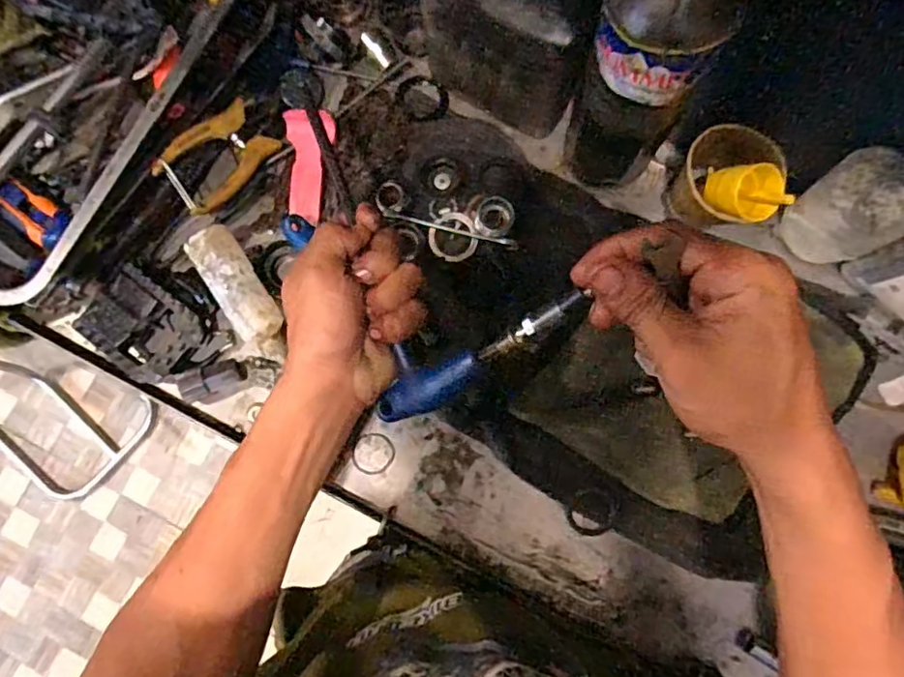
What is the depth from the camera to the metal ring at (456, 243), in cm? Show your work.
Edges: (427, 241), (479, 241)
Real size parallel to the image plane: about 4.7 cm
Apparent size = 479 - 427 = 52 px
Focal length: about 600 px
Distance from the camera = focal length * real size / apparent size = 600 * 4.7 / 52 = 54.2 cm
